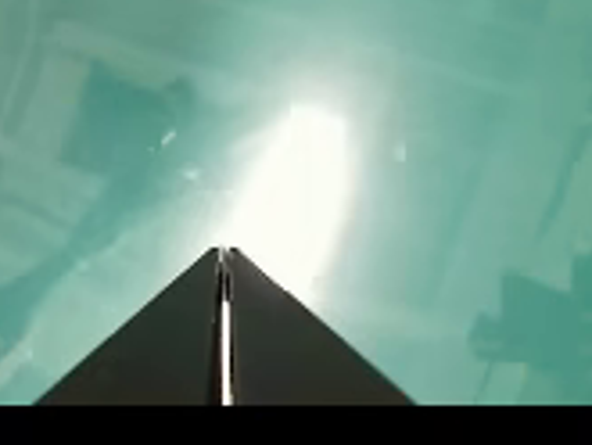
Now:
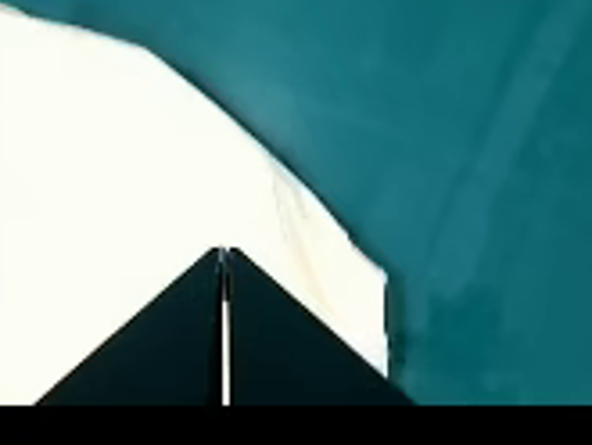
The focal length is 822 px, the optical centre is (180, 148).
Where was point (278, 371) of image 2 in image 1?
on the gripper
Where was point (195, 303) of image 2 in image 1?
on the gripper
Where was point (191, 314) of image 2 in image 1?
on the gripper
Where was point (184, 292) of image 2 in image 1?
on the gripper
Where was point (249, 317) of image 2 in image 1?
on the gripper
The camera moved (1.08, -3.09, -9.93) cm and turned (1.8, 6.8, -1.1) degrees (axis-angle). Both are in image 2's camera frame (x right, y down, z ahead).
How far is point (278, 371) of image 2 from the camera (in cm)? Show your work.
Match in image 1: it moves with the camera, so can't triangulate
Depth by eye ~ 11.2 cm
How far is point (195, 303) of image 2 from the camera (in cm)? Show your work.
Match in image 1: it moves with the camera, so can't triangulate
Depth by eye ~ 13.7 cm
